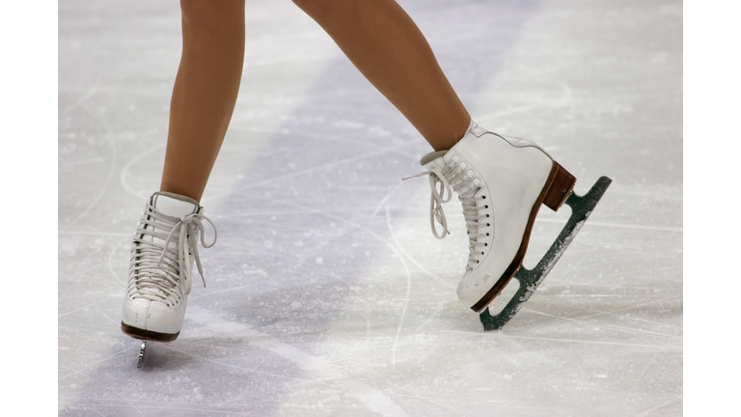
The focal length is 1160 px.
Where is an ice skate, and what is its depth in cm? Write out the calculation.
Position in the image: (503, 210)
Endpoints: (495, 133), (510, 317)
Apparent size = √((510 − 495)² + (317 − 133)²) = 185 px
Real size ≈ 26.7 cm
Depth = focal length × real size ÷ apparent size = 1160 × 26.7 ÷ 185 = 167.4 cm
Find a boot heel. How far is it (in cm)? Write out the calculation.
Position in the image: (559, 187)
Endpoints: (552, 209), (564, 169)
Apparent size = √((564 − 552)² + (209 − 169)²) = 42 px
Real size ≈ 6.2 cm
Depth = focal length × real size ÷ apparent size = 1160 × 6.2 ÷ 42 = 171.2 cm
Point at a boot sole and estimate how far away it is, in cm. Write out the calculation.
Position in the image: (554, 204)
Endpoints: (479, 312), (567, 171)
Apparent size = √((567 − 479)² + (312 − 171)²) = 166 px
Real size ≈ 24.4 cm
Depth = focal length × real size ÷ apparent size = 1160 × 24.4 ÷ 166 = 170.5 cm
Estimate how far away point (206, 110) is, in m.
1.655
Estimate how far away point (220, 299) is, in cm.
181.8
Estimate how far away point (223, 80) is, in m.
1.661
